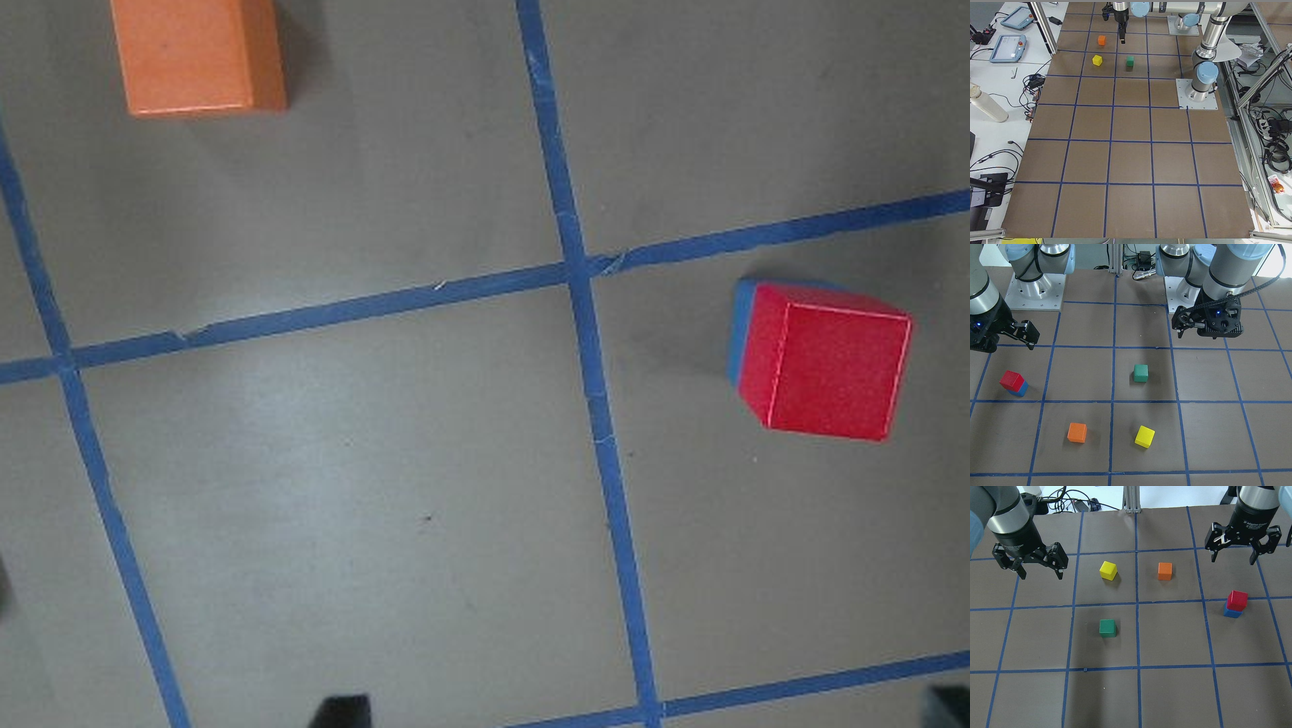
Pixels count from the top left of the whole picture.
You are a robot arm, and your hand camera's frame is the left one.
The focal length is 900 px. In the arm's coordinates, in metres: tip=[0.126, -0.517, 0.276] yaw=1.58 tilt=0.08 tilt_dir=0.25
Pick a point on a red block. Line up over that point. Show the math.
Red block: at (833, 362)
Where the gripper would land: (587, 397)
Error right in the image ≈ 0.087 m
Error up in the image ≈ 0.030 m
Image right, in the arm's axes = (cos(yaw), sin(yaw)) = (cos(1.58), sin(1.58)) = (-0.009, 1.000)
Image up, in the arm's axes = (-sin(yaw), cos(yaw)) = (-1.000, -0.009)
Move = error right × image right + error up × image up = 0.087 × (-0.009, 1.000) + 0.030 × (-1.000, -0.009) = (-0.031, 0.087) m
Target = tip + move = (0.126, -0.517) + (-0.031, 0.087) = (0.095, -0.430) m
Length of the move = √((-0.031)² + 0.087²) = 0.092 m
Lined up to begin with (within 0.02 m)? 0.092 ≥ 0.02, so no
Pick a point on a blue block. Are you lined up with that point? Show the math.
Blue block: at (741, 329)
Where the gripper would land: (587, 397)
Error right in the image ≈ 0.067 m
Error up in the image ≈ 0.034 m
Image right, in the arm's axes = (cos(yaw), sin(yaw)) = (cos(1.58), sin(1.58)) = (-0.009, 1.000)
Image up, in the arm's axes = (-sin(yaw), cos(yaw)) = (-1.000, -0.009)
Move = error right × image right + error up × image up = 0.067 × (-0.009, 1.000) + 0.034 × (-1.000, -0.009) = (-0.035, 0.067) m
Target = tip + move = (0.126, -0.517) + (-0.035, 0.067) = (0.091, -0.450) m
Length of the move = √((-0.035)² + 0.067²) = 0.076 m
Lined up (within 0.02 m)? 0.076 ≥ 0.02, so no
